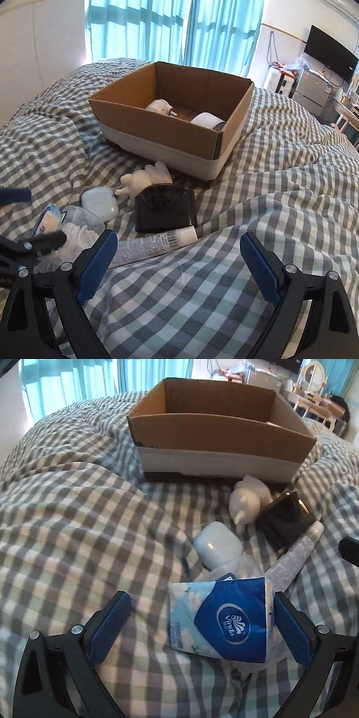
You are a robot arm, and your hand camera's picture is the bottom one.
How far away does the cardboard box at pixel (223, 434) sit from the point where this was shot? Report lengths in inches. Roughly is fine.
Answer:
6
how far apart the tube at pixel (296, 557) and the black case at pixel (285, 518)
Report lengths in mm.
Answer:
45
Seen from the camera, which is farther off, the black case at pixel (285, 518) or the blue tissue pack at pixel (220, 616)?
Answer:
black case
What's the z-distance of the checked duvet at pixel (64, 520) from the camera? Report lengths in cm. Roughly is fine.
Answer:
10
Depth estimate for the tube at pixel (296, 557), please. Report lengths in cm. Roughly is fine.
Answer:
17
